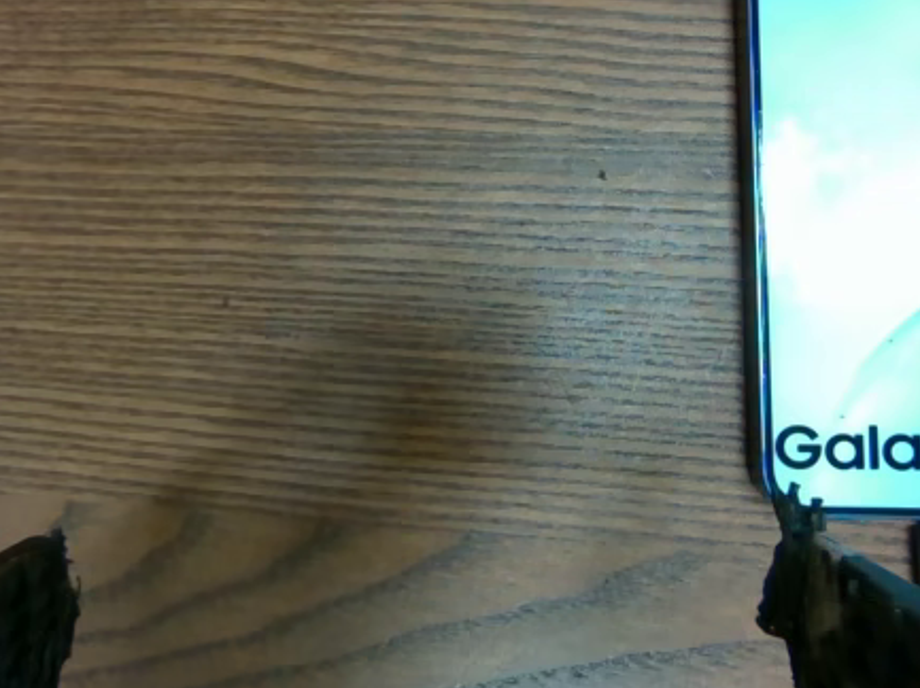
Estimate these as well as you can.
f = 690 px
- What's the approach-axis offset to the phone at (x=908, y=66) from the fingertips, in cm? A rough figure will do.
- 8 cm
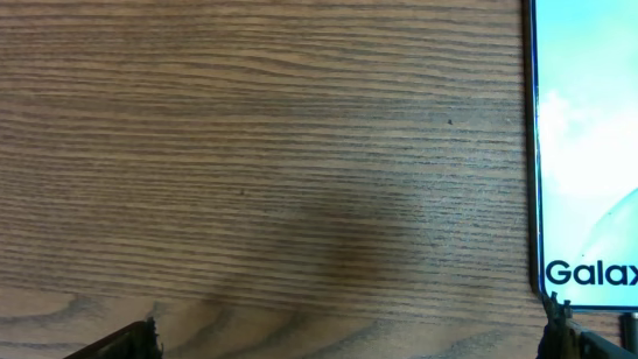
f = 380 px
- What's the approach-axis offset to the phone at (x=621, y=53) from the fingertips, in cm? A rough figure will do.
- 8 cm
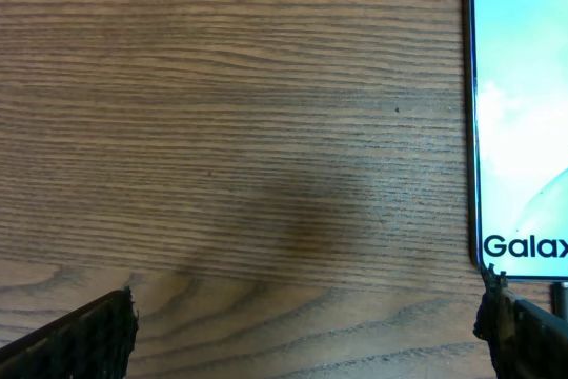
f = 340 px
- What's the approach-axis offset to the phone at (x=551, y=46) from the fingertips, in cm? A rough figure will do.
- 8 cm
